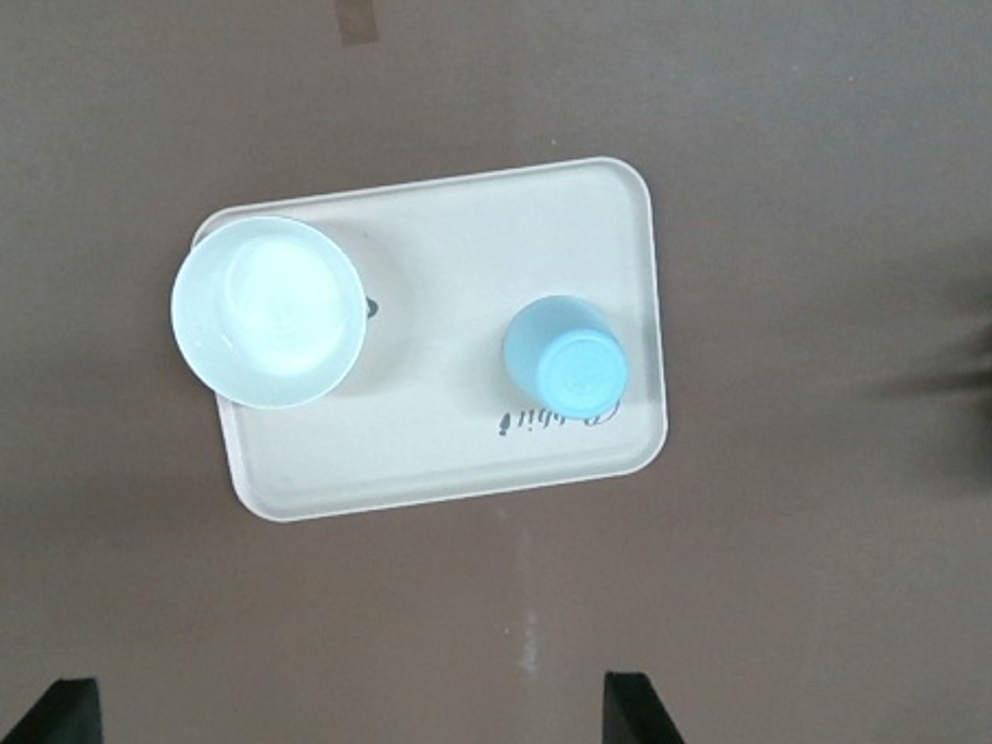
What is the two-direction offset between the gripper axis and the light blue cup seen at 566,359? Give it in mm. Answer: 102 mm to the right, 39 mm up
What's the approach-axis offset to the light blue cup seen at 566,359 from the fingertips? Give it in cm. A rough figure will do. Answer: 34 cm
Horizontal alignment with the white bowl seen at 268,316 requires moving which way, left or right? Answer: left
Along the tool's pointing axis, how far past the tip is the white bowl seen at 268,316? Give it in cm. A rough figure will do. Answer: 40 cm
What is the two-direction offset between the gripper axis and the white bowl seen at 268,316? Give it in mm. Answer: 84 mm to the left, 63 mm up
